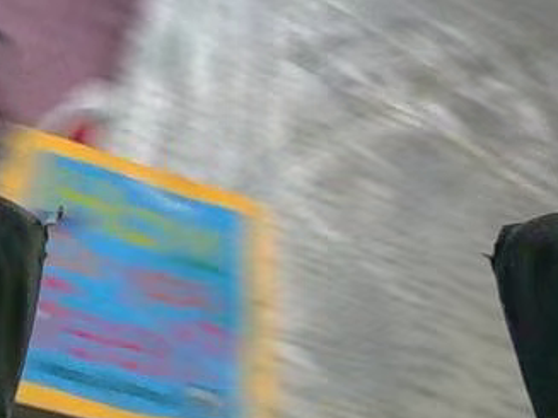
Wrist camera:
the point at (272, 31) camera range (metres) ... 0.657
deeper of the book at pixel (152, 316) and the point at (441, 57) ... point at (441, 57)
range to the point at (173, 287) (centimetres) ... 37.3
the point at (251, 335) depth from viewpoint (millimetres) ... 372
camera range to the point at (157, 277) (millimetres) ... 374
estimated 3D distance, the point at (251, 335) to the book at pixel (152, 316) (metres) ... 0.055
